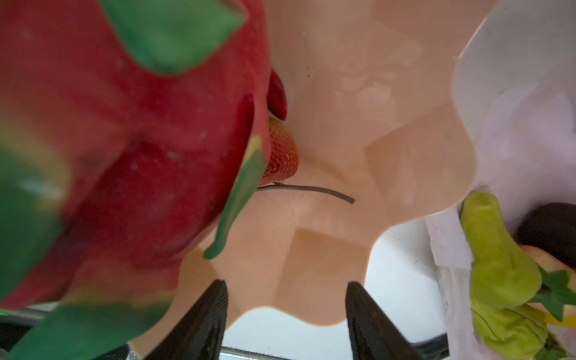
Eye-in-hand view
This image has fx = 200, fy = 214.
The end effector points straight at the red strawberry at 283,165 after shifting 0.002 m left and 0.045 m up.
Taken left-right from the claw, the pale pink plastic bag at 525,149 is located 0.227 m right.
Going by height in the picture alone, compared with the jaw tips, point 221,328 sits lower.
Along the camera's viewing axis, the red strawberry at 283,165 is 0.108 m out.
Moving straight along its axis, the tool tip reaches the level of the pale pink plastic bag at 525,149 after 0.120 m.
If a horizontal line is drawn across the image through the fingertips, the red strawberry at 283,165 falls above it.
